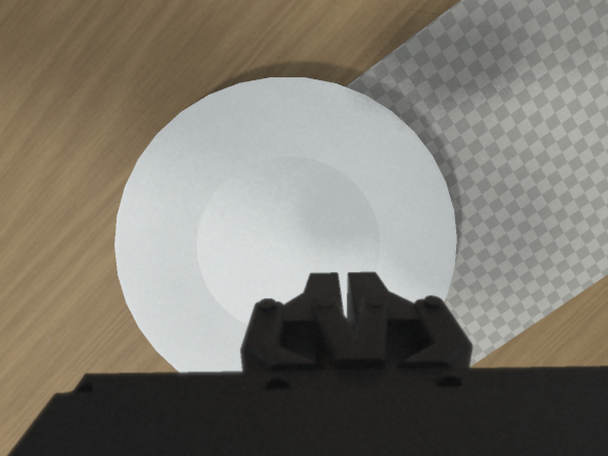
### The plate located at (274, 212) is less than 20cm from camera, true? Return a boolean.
False

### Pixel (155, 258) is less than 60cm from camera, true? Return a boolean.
True

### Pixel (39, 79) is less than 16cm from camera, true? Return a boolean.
False

